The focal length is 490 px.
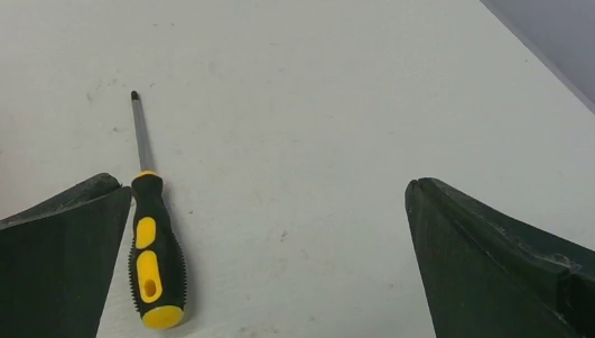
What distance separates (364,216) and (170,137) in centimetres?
15.1

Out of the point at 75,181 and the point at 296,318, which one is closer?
the point at 296,318

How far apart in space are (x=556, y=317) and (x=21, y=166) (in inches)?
14.27

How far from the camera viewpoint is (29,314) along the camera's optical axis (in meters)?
0.093

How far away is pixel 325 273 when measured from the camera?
0.275 m

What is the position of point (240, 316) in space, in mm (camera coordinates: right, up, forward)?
(-31, -78, 266)

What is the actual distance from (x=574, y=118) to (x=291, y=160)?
0.612 feet

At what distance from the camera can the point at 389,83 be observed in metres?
0.358

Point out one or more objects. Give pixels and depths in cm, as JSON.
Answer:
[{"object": "screwdriver", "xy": [152, 254], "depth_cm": 26.0}]

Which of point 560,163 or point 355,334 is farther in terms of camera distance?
point 560,163

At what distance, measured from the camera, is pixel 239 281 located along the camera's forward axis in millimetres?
278

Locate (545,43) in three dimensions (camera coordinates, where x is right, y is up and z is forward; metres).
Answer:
(0.204, 0.104, 0.401)

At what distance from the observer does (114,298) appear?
10.98 inches

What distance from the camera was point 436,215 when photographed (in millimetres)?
128

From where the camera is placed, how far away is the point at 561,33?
0.384 metres

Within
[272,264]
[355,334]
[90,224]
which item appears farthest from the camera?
[272,264]

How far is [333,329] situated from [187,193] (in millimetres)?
127

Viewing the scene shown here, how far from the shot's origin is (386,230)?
0.942ft
